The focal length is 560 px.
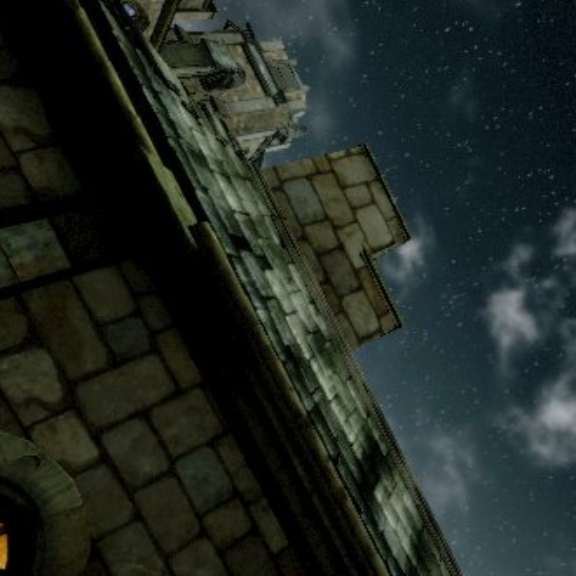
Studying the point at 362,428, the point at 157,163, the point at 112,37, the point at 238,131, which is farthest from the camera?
the point at 238,131

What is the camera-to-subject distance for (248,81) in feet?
118

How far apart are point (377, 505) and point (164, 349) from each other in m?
2.34

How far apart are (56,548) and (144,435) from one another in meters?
0.75

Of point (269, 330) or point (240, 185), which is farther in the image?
point (240, 185)

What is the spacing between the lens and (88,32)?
162 inches

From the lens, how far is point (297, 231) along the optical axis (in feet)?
21.2

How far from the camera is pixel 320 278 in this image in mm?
6395

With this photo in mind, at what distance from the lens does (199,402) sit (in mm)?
3685

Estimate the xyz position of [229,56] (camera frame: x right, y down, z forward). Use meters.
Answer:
(-2.72, -11.64, 31.62)

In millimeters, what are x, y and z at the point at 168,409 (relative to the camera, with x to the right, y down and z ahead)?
(-734, 774, 3575)

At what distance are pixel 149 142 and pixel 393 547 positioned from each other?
3589mm

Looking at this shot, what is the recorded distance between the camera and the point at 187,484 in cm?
347

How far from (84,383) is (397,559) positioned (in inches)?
111

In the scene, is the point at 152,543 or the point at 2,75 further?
the point at 2,75

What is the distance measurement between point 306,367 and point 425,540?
2.34 metres

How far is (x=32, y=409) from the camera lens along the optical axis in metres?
3.26

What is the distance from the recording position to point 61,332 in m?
3.47

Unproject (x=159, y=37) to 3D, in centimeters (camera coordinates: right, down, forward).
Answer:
(-521, -1046, 2687)

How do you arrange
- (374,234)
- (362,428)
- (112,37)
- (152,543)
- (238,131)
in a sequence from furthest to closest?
1. (238,131)
2. (374,234)
3. (362,428)
4. (112,37)
5. (152,543)

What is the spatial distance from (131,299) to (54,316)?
17.8 inches

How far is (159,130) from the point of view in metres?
4.75

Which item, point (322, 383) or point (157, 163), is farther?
point (322, 383)
